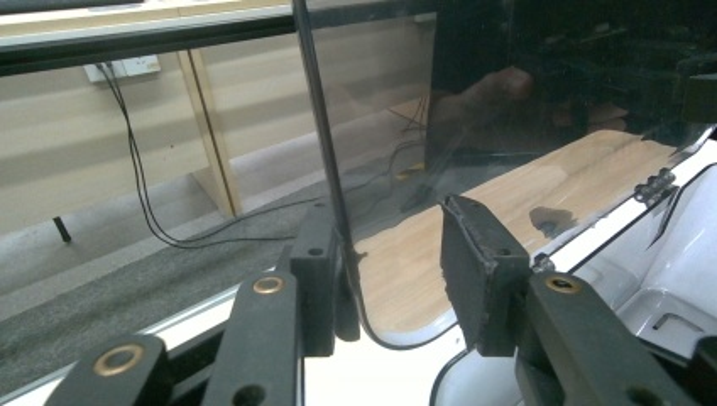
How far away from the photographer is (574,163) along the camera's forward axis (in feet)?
0.58

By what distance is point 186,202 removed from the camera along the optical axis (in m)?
1.50

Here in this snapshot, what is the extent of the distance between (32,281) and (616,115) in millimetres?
1586

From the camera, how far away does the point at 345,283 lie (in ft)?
0.30

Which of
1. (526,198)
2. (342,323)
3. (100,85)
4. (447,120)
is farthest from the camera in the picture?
(100,85)

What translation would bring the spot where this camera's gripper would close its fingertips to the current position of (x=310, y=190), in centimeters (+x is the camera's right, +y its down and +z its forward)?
(-22.1, -6.4, 147.6)

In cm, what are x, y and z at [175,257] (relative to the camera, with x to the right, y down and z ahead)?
(-63.1, 18.6, 125.2)

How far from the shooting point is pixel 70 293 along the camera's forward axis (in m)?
1.15

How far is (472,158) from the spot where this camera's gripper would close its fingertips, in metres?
0.05

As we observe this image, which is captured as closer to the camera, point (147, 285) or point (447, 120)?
point (447, 120)

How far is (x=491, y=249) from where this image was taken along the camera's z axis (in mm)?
80

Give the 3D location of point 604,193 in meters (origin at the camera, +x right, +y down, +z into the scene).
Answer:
(0.125, -0.005, 0.186)

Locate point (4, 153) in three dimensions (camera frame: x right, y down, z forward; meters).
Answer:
(-0.896, -0.127, 0.921)

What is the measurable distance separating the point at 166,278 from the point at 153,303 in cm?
9.9

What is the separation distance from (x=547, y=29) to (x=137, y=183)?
125.5cm

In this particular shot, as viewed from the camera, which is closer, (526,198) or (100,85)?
(526,198)

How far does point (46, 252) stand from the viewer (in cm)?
128.9

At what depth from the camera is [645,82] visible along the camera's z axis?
0.616ft

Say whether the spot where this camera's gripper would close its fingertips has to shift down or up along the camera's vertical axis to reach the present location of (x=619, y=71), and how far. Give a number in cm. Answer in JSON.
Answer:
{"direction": "up", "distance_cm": 7.2}

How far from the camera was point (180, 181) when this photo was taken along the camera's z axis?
1.59 metres

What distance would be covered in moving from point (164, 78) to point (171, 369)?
3.880 feet

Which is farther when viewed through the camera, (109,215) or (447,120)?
(109,215)

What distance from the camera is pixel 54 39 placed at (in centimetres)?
62.8

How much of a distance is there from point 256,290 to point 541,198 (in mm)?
143

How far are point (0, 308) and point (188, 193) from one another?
2.199 feet

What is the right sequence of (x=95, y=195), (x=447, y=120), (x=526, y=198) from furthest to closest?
(x=95, y=195) > (x=526, y=198) > (x=447, y=120)

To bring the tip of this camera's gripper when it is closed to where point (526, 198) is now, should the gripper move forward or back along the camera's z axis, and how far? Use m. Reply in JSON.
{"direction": "forward", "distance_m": 0.049}
